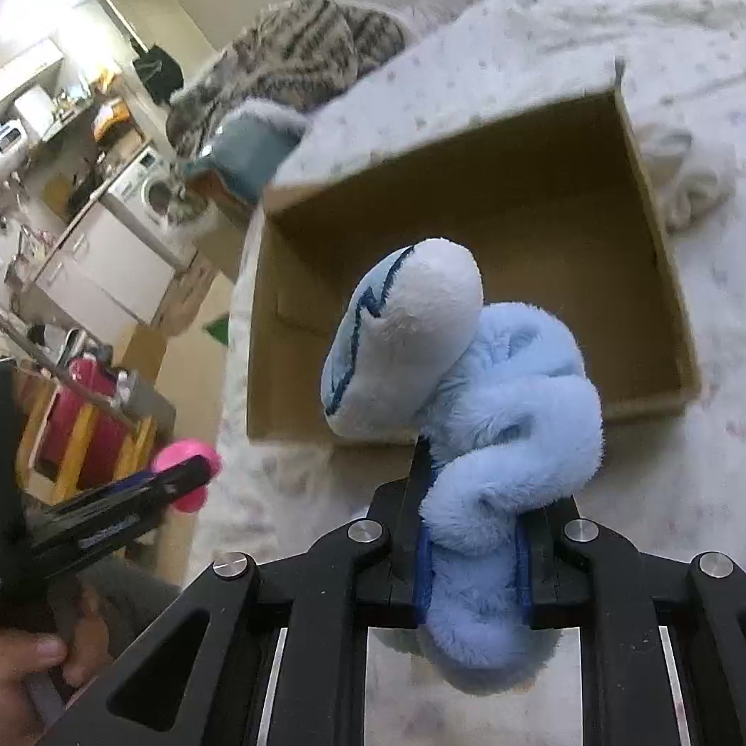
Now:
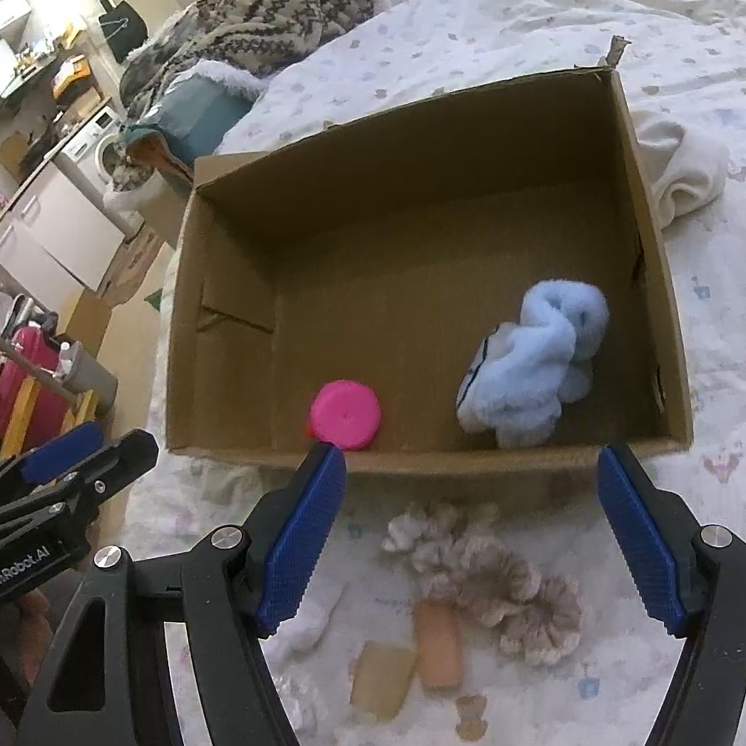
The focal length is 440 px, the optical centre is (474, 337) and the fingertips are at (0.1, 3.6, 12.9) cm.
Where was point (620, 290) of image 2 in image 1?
[644, 280]
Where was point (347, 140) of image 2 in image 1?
[394, 169]
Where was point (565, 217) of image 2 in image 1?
[593, 224]
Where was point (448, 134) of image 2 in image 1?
[488, 157]
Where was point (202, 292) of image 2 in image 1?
[277, 301]
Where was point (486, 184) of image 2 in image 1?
[522, 199]
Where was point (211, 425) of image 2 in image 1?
[288, 414]
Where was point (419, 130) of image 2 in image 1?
[457, 156]
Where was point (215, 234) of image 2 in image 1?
[284, 253]
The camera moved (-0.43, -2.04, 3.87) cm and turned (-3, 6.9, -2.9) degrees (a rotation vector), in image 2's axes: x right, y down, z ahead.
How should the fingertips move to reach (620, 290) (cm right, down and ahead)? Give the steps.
Match in image 1: (644, 280)
Lens distortion: too large to triangulate
Estimated depth ≈ 25.7 cm
Right of the camera ≈ 9.0 cm
Down from the camera ≈ -2.9 cm
From the fingertips = (right, down, depth) − fingertips = (9.0, -2.9, 25.7) − (0.1, 3.6, 12.9) = (8.9, -6.5, 12.8) cm
Between the fingers? no
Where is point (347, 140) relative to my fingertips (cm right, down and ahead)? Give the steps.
Match in image 1: (394, 169)
Lens distortion: too large to triangulate
Estimated depth ≈ 22.8 cm
Right of the camera ≈ -7.3 cm
Down from the camera ≈ -11.4 cm
From the fingertips = (right, down, depth) − fingertips = (-7.3, -11.4, 22.8) − (0.1, 3.6, 12.9) = (-7.4, -15.0, 9.9) cm
Between the fingers? no
